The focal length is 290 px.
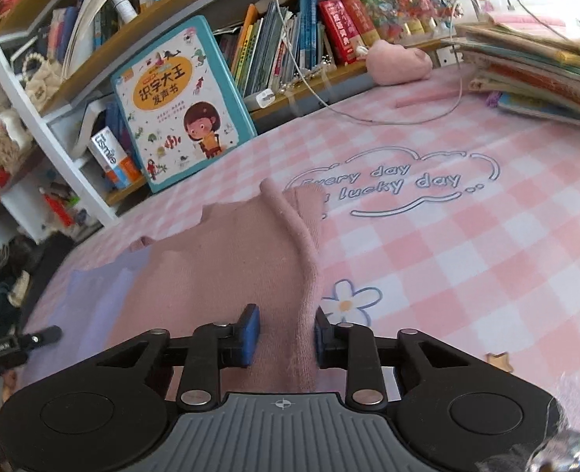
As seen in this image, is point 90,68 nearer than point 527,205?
No

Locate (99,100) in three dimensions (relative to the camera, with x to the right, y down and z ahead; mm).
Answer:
(-431, -312, 508)

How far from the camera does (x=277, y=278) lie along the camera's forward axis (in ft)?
0.537

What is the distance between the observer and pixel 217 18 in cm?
49.7

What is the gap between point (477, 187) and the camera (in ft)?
0.602

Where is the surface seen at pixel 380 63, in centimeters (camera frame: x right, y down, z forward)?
(14.8, -27.9, 39.6)

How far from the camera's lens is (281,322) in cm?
13.8

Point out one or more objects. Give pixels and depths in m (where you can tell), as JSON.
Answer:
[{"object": "dusty pink garment", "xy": [232, 264], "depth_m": 0.186}, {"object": "bookshelf", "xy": [290, 40], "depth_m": 0.478}, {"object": "lavender cloth", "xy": [95, 295]}, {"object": "pink plush", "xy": [400, 63], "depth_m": 0.382}, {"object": "white cable", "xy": [378, 122]}]

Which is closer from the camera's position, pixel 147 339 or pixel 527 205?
pixel 147 339

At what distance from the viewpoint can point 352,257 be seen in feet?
0.638

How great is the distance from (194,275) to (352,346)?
13.9 centimetres

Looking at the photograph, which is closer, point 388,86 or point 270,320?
point 270,320

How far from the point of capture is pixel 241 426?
4.8 cm

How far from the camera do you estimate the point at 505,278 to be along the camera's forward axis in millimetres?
127

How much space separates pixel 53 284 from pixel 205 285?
0.642m

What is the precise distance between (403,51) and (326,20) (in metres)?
0.175

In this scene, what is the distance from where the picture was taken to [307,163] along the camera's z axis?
0.331 m

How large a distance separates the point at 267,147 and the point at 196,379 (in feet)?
1.337
